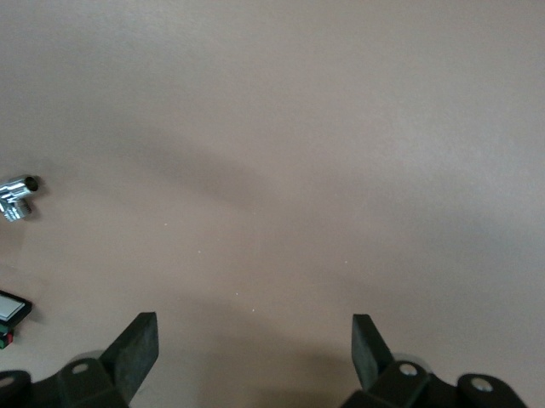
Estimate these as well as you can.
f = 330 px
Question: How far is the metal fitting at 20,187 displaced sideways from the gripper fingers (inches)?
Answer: Close to 9 inches left.

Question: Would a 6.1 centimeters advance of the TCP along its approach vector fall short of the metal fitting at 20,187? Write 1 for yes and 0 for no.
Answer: 1

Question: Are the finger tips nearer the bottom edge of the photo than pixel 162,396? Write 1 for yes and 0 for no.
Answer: 0.

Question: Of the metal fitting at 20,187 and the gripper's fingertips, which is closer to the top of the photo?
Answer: The metal fitting at 20,187 is closer to the top edge than the gripper's fingertips.

